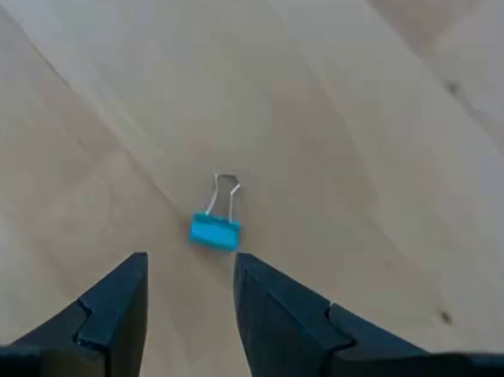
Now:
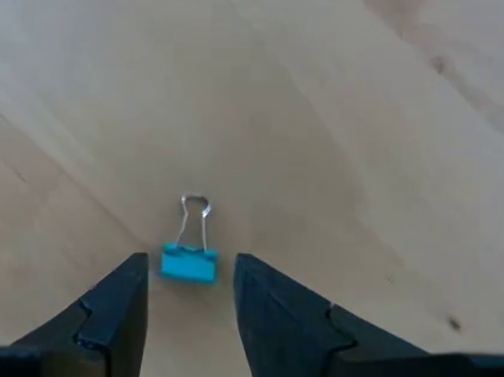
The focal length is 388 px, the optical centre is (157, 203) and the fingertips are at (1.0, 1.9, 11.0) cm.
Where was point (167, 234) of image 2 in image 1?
[200, 205]
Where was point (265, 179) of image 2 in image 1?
[289, 166]
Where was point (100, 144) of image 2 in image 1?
[151, 124]
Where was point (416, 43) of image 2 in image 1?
[433, 66]
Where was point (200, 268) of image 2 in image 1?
[225, 236]
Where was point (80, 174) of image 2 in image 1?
[133, 148]
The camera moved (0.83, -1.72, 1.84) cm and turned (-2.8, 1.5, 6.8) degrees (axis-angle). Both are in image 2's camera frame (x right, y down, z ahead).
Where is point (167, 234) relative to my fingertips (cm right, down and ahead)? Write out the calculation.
Match in image 1: (200, 205)
Lens distortion: small
With the camera's turn undone = (200, 205) rotated by (2.8, -1.5, -6.8) degrees = (189, 182)
Disparity in y = 182 - 234 = -52 px
Pixels from centre = 182 - 203 = -21 px
Depth = (focal length × move down - pixels from centre × move ahead) / disparity = (388 × (-1.72) - (-21) × 1.84) / (-52) = (-667.36 - (-38.64)) / (-52) = -628.72 / (-52) = 12.1 cm
Right of the camera = (x - centre x) × depth / focal length = (167 - 157) × 12.1 / 388 = 0.3 cm
Down from the camera = (y - centre y) × depth / focal length = (234 - 203) × 12.1 / 388 = 1.0 cm
Offset = (right, down, depth) - fingertips = (0.3, 1.0, 12.1) - (1.0, 1.9, 11.0) = (-0.7, -0.9, 1.1) cm
If I closed now, would that point be between the fingertips? maybe
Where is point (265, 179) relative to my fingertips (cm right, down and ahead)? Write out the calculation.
Match in image 1: (289, 166)
Lens distortion: small
With the camera's turn undone = (289, 166) rotated by (2.8, -1.5, -6.8) degrees = (272, 132)
Disparity in y = 132 - 179 = -47 px
Pixels from centre = 132 - 203 = -71 px
Depth = (focal length × move down - pixels from centre × move ahead) / disparity = (388 × (-1.72) - (-71) × 1.84) / (-47) = (-667.36 - (-130.64)) / (-47) = -536.72 / (-47) = 11.4 cm
Right of the camera = (x - centre x) × depth / focal length = (265 - 157) × 11.4 / 388 = 3.2 cm
Down from the camera = (y - centre y) × depth / focal length = (179 - 203) × 11.4 / 388 = -0.7 cm
Offset = (right, down, depth) - fingertips = (3.2, -0.7, 11.4) - (1.0, 1.9, 11.0) = (2.2, -2.6, 0.4) cm
If I closed now, would that point be between the fingertips? no
